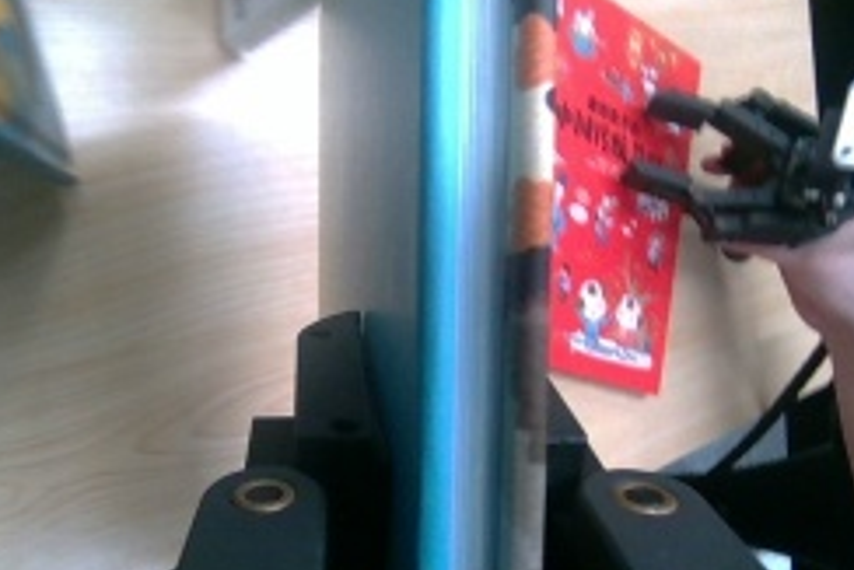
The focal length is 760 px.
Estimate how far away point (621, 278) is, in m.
0.509
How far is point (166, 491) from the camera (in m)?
0.349
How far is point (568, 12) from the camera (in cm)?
47.1
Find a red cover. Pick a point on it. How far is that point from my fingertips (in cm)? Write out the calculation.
Where the fingertips would meet: at (396, 380), depth: about 11.2 cm
Red cover: at (614, 225), depth: about 50.3 cm
Forward = object depth - fingertip depth = 50.3 - 11.2 = 39.1 cm
Right of the fingertips: about 18.0 cm
Down from the fingertips: about -9.6 cm
Total distance = sqrt(forward^2 + right^2 + down^2) = sqrt(39.1^2 + 18.0^2 + (-9.6)^2) = 44.1 cm
